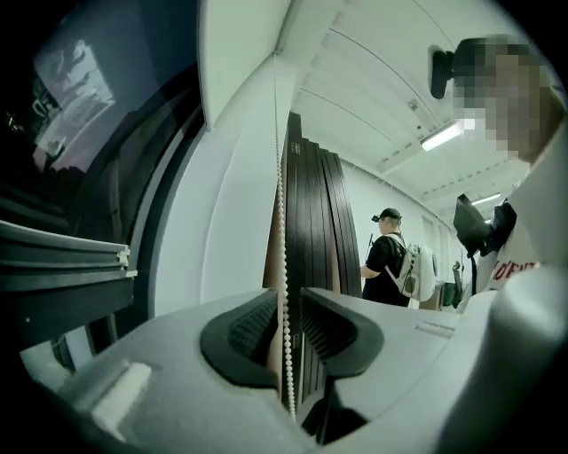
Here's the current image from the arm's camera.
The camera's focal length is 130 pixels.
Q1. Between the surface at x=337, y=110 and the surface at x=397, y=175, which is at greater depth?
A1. the surface at x=397, y=175

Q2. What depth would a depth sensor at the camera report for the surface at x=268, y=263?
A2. roughly 0.35 metres

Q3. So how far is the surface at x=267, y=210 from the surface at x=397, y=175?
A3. roughly 2.98 metres

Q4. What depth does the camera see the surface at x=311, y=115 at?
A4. roughly 1.40 metres

